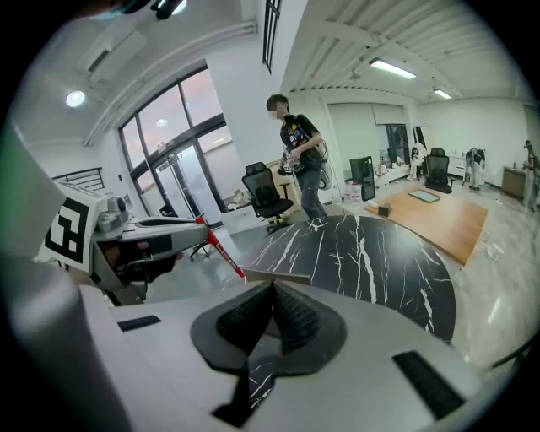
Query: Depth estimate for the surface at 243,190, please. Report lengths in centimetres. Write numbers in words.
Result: Three hundred twenty-eight centimetres
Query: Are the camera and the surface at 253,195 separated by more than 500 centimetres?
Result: Nope
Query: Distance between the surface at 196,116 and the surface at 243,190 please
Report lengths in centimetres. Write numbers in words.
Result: Two hundred forty centimetres
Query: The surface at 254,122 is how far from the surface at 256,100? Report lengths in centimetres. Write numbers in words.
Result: Fifty-six centimetres
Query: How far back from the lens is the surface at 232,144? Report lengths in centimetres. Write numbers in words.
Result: Two hundred eighty-nine centimetres
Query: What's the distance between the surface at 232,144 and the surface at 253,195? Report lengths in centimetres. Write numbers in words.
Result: One hundred eighty-two centimetres
